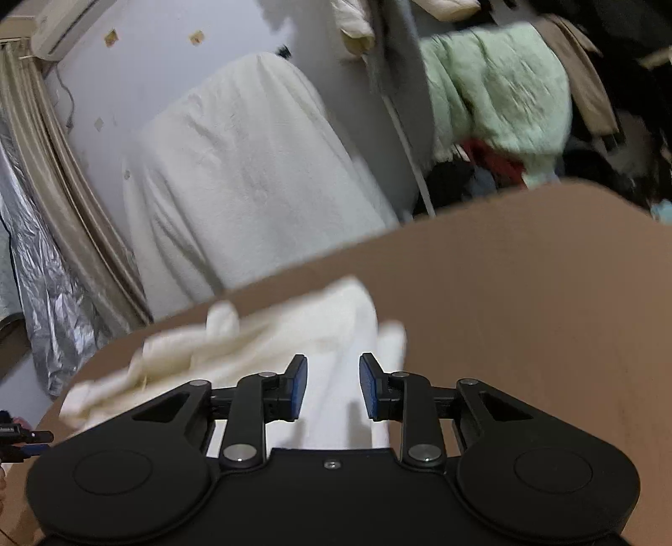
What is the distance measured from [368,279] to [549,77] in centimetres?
83.5

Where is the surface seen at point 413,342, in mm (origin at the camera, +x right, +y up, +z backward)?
(81, -54, -304)

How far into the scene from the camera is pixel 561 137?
2.186 feet

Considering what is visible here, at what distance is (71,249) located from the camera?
1013mm

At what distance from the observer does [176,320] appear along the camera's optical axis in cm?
68.8

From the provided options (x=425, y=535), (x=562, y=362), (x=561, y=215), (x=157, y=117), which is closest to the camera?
(x=425, y=535)

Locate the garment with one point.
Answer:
[293,331]

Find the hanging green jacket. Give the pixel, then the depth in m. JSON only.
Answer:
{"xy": [496, 92], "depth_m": 0.684}

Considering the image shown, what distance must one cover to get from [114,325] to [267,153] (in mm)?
1024

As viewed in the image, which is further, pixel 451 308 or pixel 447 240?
pixel 447 240

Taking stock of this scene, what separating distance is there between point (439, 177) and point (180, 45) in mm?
1160

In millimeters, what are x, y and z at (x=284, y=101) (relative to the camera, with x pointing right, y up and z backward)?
(-148, 565, -823)

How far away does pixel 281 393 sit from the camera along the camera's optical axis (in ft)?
0.32

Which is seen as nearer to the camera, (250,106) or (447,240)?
(447,240)

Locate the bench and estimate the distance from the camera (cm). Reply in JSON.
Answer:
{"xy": [524, 294], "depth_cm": 28.1}

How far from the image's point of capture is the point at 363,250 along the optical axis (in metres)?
0.56

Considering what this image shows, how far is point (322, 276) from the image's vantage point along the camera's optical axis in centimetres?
53.5

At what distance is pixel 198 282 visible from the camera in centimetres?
96.0

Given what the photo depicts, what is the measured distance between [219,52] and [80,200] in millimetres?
931

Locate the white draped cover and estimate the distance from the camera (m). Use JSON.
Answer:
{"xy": [251, 167], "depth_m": 0.846}

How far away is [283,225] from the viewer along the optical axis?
2.891 ft
